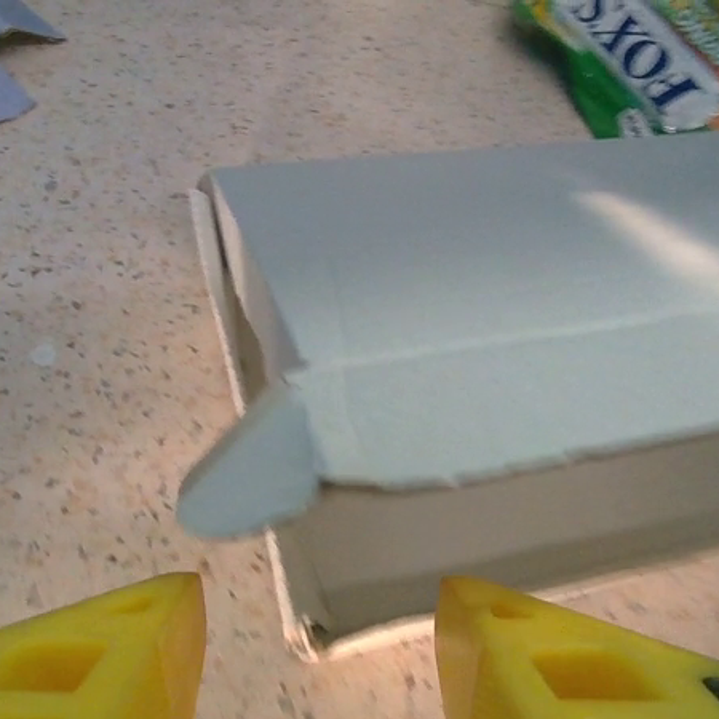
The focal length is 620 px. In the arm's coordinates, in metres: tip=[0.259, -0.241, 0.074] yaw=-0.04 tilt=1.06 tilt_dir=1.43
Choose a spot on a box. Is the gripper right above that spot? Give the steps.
Box: pixel (526, 368)
Where the gripper would land: (270, 673)
Gap right in the image ≈ 0.024 m
Gap up in the image ≈ 0.028 m
Image right, in the arm's axes = (cos(yaw), sin(yaw)) = (cos(-0.04), sin(-0.04)) = (0.999, -0.040)
Image up, in the arm's axes = (-sin(yaw), cos(yaw)) = (0.040, 0.999)
Move = gap right × image right + gap up × image up = 0.024 × (0.999, -0.040) + 0.028 × (0.040, 0.999) = (0.025, 0.027) m
Goal = tip + move = (0.259, -0.241) + (0.025, 0.027) = (0.284, -0.214) m
Distance to move = √(0.025² + 0.027²) = 0.037 m
Lined up (within 0.02 m)? 0.037 ≥ 0.02, so no
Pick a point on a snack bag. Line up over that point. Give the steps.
Snack bag: pixel (657, 64)
Where the gripper would land: (270, 673)
Gap right in the image ≈ 0.160 m
Gap up in the image ≈ 0.254 m
Image right, in the arm's axes = (cos(yaw), sin(yaw)) = (cos(-0.04), sin(-0.04)) = (0.999, -0.040)
Image up, in the arm's axes = (-sin(yaw), cos(yaw)) = (0.040, 0.999)
Move = gap right × image right + gap up × image up = 0.160 × (0.999, -0.040) + 0.254 × (0.040, 0.999) = (0.170, 0.247) m
Goal = tip + move = (0.259, -0.241) + (0.170, 0.247) = (0.429, 0.006) m
Distance to move = √(0.170² + 0.247²) = 0.300 m
Lined up before moving (within 0.02 m)? 0.300 ≥ 0.02, so no
